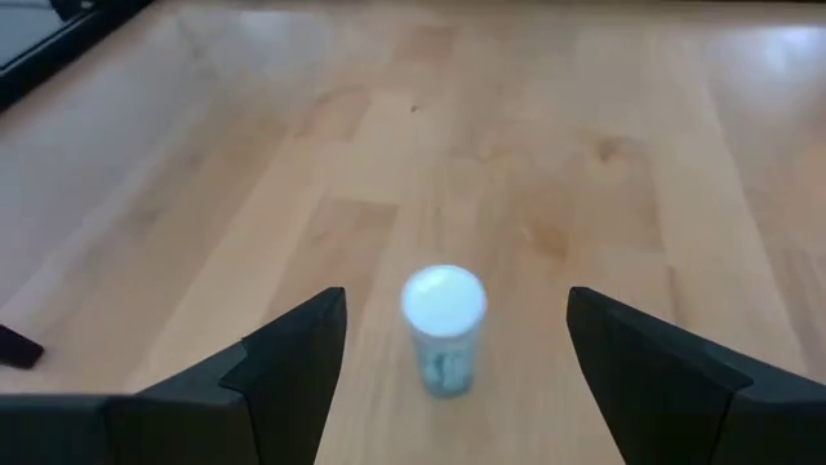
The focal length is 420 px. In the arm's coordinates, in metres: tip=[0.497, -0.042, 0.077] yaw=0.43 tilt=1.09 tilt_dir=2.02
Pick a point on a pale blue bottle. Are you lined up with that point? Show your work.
Pale blue bottle: pixel (444, 328)
Going straight down, the gripper lands at: (453, 348)
Gap right in the picture ≈ -0.002 m
Gap up in the picture ≈ 0.004 m
Picture right, in the arm's axes = (cos(yaw), sin(yaw)) = (cos(0.43), sin(0.43)) = (0.909, 0.417)
Picture up, in the arm's axes = (-sin(yaw), cos(yaw)) = (-0.417, 0.909)
Move = gap right × picture right + gap up × picture up = -0.002 × (0.909, 0.417) + 0.004 × (-0.417, 0.909) = (-0.003, 0.003) m
Target = tip + move = (0.497, -0.042) + (-0.003, 0.003) = (0.494, -0.039) m
Length of the move = √((-0.003)² + 0.003²) = 0.004 m
Lined up (within 0.02 m)? 0.004 < 0.02, so yes
